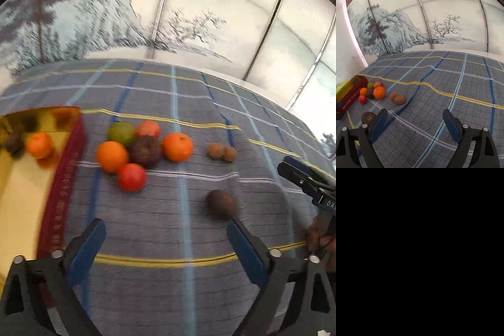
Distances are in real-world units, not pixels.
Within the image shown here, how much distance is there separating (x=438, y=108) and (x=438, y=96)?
3.1 cm

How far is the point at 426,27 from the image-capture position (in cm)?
55.0

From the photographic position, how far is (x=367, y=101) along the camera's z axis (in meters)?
0.225

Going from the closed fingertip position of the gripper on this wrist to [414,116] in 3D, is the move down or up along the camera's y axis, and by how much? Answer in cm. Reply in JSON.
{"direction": "down", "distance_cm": 2.6}

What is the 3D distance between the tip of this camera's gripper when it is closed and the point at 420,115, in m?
0.038

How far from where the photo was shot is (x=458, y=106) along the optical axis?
15.2 centimetres

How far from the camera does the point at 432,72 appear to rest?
279 mm

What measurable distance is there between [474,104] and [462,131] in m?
0.112

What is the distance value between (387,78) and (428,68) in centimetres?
17.6

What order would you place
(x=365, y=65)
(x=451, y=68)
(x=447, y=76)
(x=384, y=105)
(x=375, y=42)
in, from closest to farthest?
(x=384, y=105), (x=447, y=76), (x=451, y=68), (x=375, y=42), (x=365, y=65)

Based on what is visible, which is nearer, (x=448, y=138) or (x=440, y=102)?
(x=448, y=138)

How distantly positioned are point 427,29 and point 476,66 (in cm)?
51.8

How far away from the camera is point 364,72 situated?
498mm

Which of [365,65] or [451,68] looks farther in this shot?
[365,65]

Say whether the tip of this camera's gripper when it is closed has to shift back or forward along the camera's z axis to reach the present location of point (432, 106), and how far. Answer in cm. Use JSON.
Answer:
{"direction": "forward", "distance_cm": 4.1}

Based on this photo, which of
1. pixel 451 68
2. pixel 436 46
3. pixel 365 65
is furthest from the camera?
pixel 365 65

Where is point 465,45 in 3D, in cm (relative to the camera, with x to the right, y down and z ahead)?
(36.9, -30.6, 50.7)

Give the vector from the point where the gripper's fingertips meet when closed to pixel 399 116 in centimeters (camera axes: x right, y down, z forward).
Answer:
(-3.8, 3.0, 3.7)

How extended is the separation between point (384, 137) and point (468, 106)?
19.1 cm

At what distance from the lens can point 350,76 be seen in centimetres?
83.5

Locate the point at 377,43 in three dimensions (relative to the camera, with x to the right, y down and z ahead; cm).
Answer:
(-49.0, -48.5, 75.0)

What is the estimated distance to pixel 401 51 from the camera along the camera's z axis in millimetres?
762

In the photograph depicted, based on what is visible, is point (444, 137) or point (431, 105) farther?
point (431, 105)

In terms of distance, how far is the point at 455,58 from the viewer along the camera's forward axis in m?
0.337

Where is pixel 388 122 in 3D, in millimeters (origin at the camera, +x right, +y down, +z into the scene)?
(-69, 86, 153)

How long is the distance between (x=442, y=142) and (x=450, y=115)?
0.060 m

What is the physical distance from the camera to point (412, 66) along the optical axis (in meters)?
0.356
